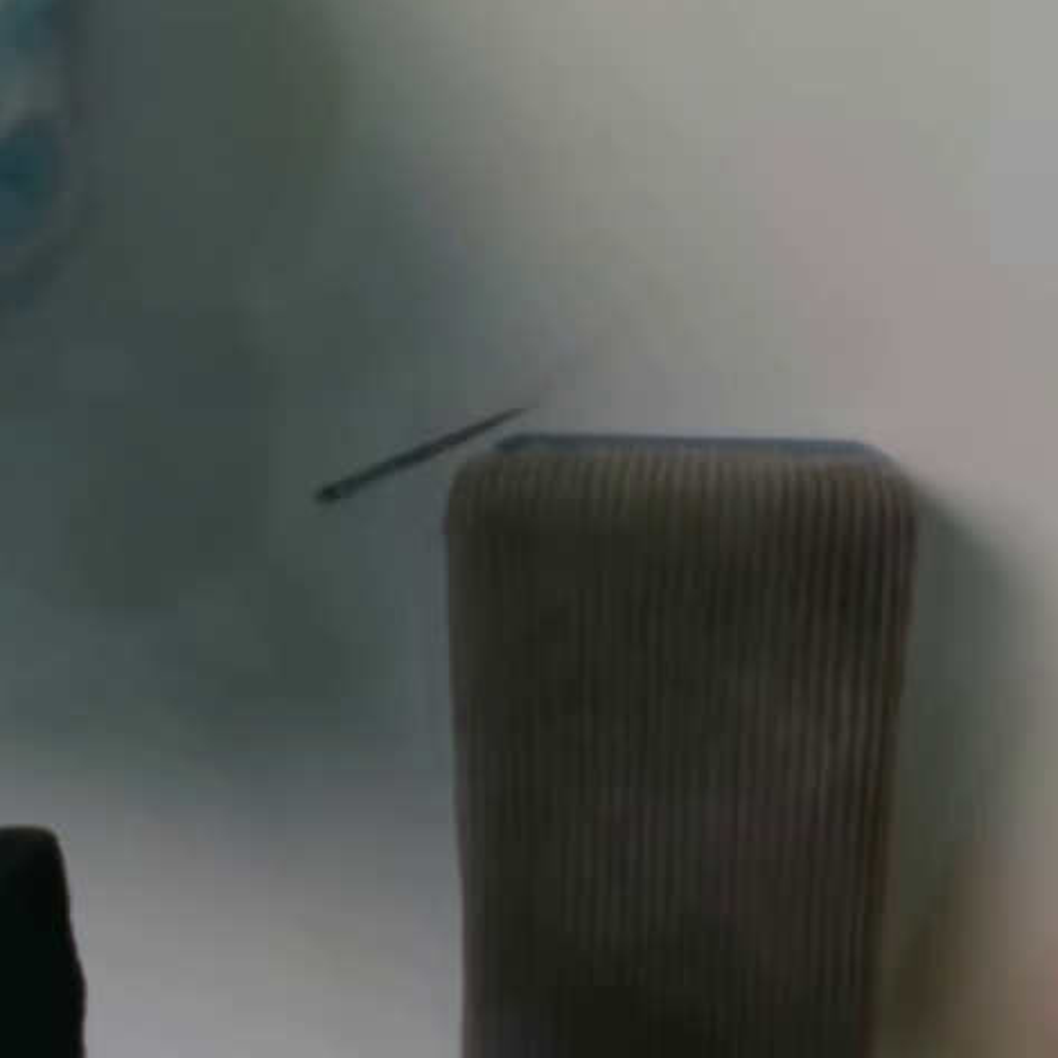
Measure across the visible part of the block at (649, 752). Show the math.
Physical size ≈ 5.4 cm
Edge pixels: (456, 752), (892, 752)
Size in pixels = 892 - 456 = 436 px
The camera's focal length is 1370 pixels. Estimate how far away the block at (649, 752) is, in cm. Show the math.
Depth = focal length × physical size / size in pixels = 1370 × 5.4 / 436 = 17.0 cm
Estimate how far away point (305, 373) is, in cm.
19.0
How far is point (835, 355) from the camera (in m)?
0.182
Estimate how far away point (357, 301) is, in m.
0.187
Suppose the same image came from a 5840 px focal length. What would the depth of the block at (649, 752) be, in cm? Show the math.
Depth = focal length × physical size / size in pixels = 5840 × 5.4 / 436 = 72.3 cm
